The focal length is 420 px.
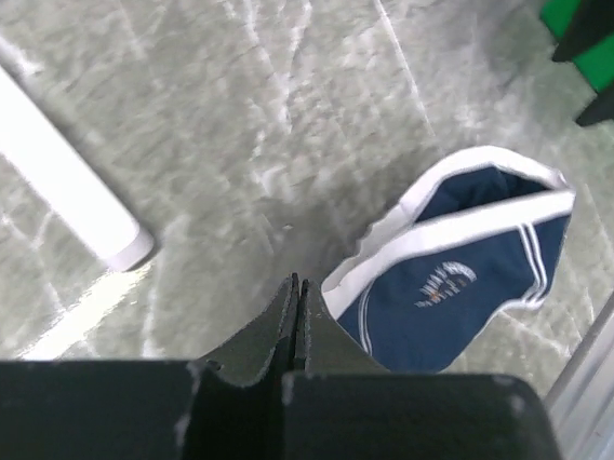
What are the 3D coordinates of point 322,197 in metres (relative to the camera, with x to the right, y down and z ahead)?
(0.011, -0.024, 0.306)

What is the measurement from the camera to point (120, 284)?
0.267 meters

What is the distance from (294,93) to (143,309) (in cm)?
18.1

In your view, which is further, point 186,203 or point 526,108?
point 526,108

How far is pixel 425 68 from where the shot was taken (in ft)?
1.109

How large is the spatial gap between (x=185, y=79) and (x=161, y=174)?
6.7cm

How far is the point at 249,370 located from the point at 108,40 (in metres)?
0.279

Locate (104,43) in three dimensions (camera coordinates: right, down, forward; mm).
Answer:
(-131, -120, 277)

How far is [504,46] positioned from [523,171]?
0.135 metres

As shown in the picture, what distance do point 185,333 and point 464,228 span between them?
189 millimetres

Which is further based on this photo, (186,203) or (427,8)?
(427,8)

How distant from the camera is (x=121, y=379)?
0.034 m

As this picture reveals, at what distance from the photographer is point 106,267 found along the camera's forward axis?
266mm

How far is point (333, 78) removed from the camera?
0.317m

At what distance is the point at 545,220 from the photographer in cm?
27.5

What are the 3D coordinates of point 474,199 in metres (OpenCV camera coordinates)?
(0.117, -0.022, 0.294)

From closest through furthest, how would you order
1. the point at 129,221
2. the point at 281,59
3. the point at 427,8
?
1. the point at 129,221
2. the point at 281,59
3. the point at 427,8

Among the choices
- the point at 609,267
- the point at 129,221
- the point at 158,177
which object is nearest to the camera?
the point at 129,221

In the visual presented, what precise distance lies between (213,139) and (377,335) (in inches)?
6.59

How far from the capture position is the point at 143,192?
27.5 cm

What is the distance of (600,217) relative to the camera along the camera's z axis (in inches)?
14.69

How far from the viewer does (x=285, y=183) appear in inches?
11.81
